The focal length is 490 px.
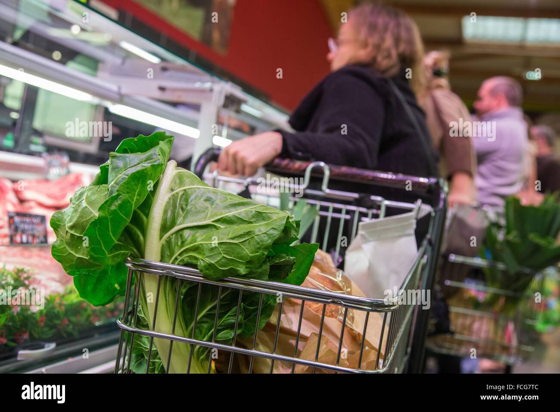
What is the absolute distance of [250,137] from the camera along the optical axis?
1.33m

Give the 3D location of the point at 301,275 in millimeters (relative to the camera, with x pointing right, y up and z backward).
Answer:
(37, -117, -833)

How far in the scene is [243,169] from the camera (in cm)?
127

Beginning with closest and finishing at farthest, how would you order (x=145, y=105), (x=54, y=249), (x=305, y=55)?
1. (x=54, y=249)
2. (x=145, y=105)
3. (x=305, y=55)

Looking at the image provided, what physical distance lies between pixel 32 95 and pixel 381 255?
134cm

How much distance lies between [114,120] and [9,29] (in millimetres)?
557

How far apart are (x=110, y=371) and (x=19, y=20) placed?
1.09m

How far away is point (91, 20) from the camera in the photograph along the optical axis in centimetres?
163

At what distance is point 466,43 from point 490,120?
20.0 ft

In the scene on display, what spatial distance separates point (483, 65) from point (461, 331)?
9.90 m

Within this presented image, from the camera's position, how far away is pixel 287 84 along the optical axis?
24.6ft

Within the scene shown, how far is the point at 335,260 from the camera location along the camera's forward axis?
1375 mm

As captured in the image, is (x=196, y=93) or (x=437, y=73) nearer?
(x=196, y=93)

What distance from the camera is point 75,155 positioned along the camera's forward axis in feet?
6.75

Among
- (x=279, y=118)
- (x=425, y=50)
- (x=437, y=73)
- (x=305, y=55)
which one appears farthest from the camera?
(x=425, y=50)

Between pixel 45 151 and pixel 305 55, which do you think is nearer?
pixel 45 151

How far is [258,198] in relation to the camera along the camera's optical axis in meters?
1.95

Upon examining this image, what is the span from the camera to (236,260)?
70 centimetres

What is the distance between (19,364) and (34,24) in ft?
3.44

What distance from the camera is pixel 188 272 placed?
73cm

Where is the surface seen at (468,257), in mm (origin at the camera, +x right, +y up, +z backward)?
(922, -250, -2412)

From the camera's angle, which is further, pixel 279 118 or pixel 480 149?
pixel 480 149

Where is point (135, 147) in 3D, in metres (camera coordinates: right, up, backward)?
(-0.23, 0.09, -0.79)
